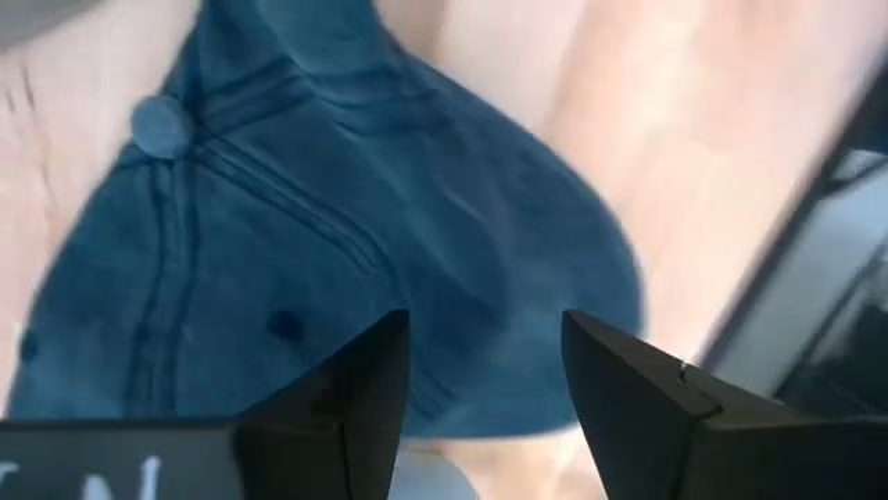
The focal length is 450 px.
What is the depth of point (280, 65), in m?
0.134
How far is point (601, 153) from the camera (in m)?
0.188
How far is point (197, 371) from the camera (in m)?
0.161
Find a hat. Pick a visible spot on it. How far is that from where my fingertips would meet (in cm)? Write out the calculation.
Where the fingertips would meet: pixel (489, 333), depth ≈ 11.0 cm
Hat: pixel (325, 195), depth ≈ 15.0 cm
Forward = object depth - fingertip depth = 15.0 - 11.0 = 4.0 cm
Right of the fingertips ≈ -5.1 cm
Down from the fingertips ≈ -3.9 cm
Distance = sqrt(forward^2 + right^2 + down^2) = sqrt(4.0^2 + (-5.1)^2 + (-3.9)^2) = 7.6 cm
